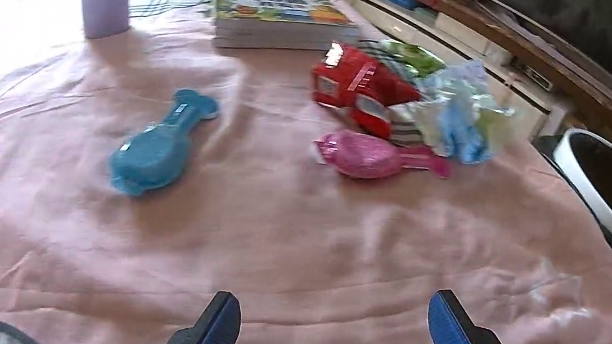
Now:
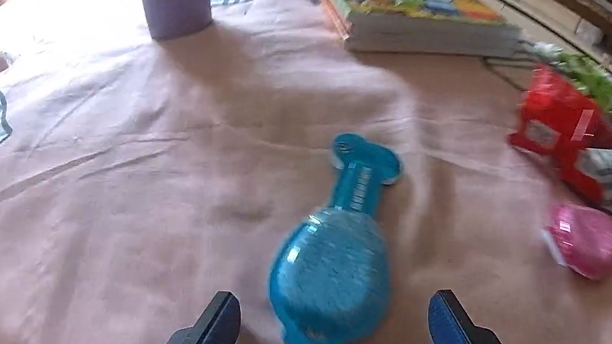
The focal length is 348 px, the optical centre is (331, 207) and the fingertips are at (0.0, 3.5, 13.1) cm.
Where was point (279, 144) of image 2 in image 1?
[146, 97]
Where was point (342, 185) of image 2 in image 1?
[172, 115]
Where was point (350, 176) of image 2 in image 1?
[179, 111]
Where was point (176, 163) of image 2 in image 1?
[82, 108]
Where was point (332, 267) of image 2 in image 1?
[146, 148]
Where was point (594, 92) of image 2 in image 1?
[421, 72]
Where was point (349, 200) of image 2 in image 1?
[172, 122]
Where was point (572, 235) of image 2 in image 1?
[336, 146]
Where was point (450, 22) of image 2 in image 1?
[295, 23]
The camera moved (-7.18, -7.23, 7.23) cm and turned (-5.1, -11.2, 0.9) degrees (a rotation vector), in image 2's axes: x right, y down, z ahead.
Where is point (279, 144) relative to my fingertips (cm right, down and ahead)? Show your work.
Same point in image 1: (146, 97)
Lens distortion: too large to triangulate
Depth ≈ 17.7 cm
Right of the camera = (x - centre x) × depth / focal length = (279 - 331) × 17.7 / 348 = -2.6 cm
Down from the camera = (y - centre y) × depth / focal length = (144 - 207) × 17.7 / 348 = -3.2 cm
Offset = (right, down, depth) - fingertips = (-2.6, -3.2, 17.7) - (0.0, 3.5, 13.1) = (-2.6, -6.7, 4.6) cm
Would closing now pinch that exact spot? no
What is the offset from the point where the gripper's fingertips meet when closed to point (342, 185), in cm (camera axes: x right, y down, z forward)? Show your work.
Same point in image 1: (172, 115)
Lens distortion: too large to triangulate
Depth ≈ 15.5 cm
Right of the camera = (x - centre x) × depth / focal length = (342 - 331) × 15.5 / 348 = 0.5 cm
Down from the camera = (y - centre y) × depth / focal length = (185 - 207) × 15.5 / 348 = -1.0 cm
Offset = (right, down, depth) - fingertips = (0.5, -1.0, 15.5) - (0.0, 3.5, 13.1) = (0.5, -4.5, 2.4) cm
Would closing now pinch that exact spot? no
